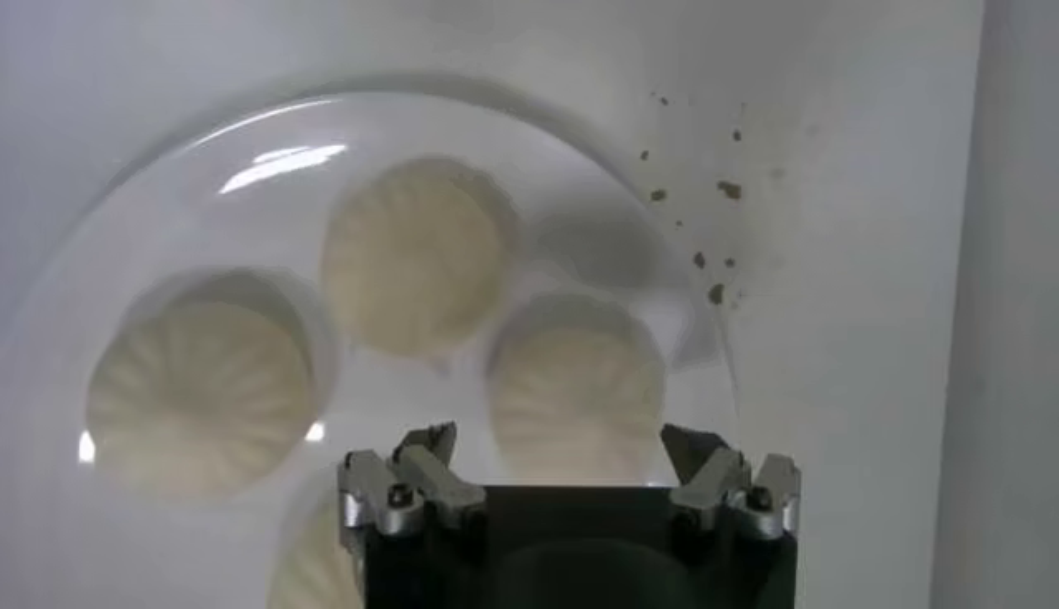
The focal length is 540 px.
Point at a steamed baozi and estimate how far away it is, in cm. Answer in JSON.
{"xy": [576, 388], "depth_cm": 27.0}
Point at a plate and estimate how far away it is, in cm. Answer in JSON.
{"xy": [98, 249], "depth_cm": 21.5}
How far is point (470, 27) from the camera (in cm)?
26.6
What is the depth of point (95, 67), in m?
0.237
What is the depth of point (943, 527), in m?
0.311
